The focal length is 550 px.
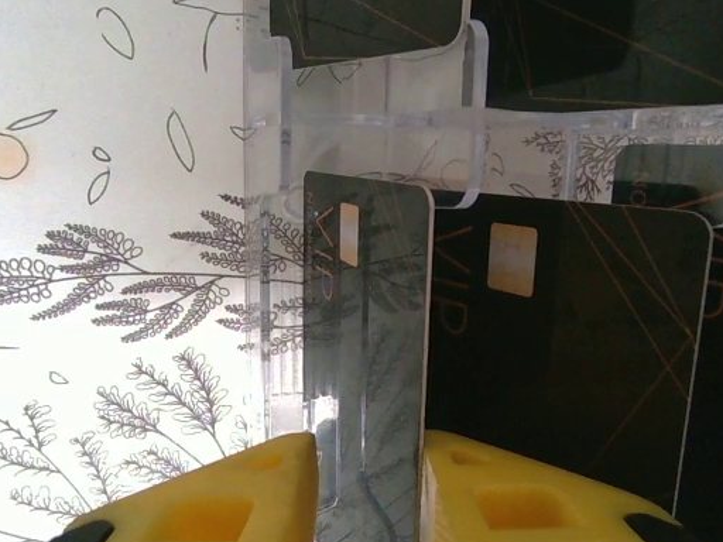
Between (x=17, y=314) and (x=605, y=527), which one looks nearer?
(x=605, y=527)

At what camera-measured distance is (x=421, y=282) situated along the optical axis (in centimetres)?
8.8

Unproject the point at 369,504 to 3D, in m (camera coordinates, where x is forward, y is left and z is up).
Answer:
(0.107, -0.002, -0.045)

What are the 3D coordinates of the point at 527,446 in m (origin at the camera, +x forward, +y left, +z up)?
(0.090, -0.027, -0.028)

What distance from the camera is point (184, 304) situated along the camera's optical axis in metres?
0.125

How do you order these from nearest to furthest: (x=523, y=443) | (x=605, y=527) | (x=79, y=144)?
1. (x=605, y=527)
2. (x=523, y=443)
3. (x=79, y=144)

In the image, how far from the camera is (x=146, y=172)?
0.117 meters

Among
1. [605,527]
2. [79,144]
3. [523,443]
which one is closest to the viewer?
[605,527]

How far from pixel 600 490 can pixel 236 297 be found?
0.279ft

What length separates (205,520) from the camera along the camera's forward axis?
7.3cm

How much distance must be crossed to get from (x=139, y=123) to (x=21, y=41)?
26 mm

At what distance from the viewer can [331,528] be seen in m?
0.122

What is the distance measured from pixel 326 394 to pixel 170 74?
3.01 inches

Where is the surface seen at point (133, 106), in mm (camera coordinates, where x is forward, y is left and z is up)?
(113, 48, 34)

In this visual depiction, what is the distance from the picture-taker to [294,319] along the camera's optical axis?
130mm

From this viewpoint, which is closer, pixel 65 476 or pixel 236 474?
pixel 236 474

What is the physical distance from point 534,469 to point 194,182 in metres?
0.088

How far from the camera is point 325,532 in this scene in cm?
12.5

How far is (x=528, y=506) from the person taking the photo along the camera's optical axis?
73 millimetres

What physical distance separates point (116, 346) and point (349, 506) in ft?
0.202

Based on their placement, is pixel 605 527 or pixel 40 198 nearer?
pixel 605 527

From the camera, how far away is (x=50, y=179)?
113 millimetres

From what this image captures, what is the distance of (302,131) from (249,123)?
0.012 meters
